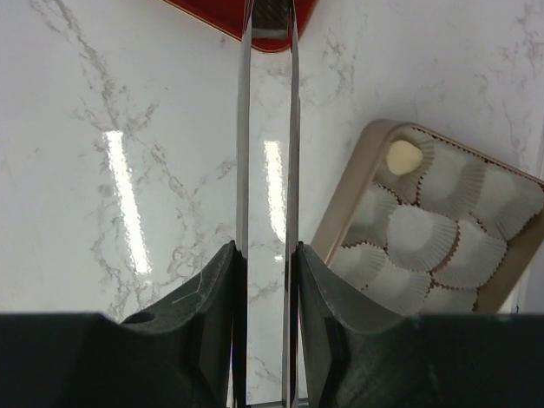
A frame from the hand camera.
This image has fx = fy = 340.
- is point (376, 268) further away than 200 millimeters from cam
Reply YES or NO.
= YES
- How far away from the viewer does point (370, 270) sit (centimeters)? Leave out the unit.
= 34
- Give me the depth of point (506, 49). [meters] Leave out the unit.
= 0.31
